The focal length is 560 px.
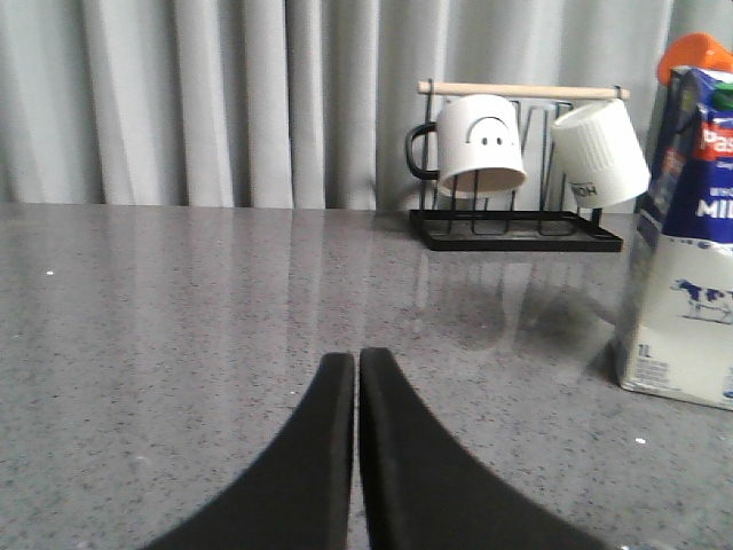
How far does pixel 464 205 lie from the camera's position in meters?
0.739

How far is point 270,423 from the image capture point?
321 millimetres

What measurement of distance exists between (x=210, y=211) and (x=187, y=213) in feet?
0.098

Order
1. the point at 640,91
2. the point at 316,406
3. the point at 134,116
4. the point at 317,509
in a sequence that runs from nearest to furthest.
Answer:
the point at 317,509, the point at 316,406, the point at 134,116, the point at 640,91

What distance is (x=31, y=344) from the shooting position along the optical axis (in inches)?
15.52

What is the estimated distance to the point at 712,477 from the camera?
11.76 inches

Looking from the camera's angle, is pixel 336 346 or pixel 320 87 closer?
pixel 336 346

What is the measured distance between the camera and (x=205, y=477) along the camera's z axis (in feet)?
0.917

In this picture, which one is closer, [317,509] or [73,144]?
[317,509]

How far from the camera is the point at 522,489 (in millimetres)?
282

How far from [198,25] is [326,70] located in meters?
0.168

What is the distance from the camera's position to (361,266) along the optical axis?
1.889 ft

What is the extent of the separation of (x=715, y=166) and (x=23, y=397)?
0.420 meters

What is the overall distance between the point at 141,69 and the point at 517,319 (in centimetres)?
55.4

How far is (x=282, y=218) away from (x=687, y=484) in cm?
54.0

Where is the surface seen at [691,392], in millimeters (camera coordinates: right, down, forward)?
(205, 90, 359)

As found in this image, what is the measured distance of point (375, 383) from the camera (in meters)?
0.099

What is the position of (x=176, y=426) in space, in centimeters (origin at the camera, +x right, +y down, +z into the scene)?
(-10.6, 9.9, 31.5)

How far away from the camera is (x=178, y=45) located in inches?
27.78

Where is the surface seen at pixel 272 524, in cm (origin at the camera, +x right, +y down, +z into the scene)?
(-1.0, 3.0, 6.2)

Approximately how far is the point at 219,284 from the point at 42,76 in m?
0.408

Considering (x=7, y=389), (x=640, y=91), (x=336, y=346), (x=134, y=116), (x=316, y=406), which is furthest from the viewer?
(x=640, y=91)

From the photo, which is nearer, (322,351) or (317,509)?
(317,509)
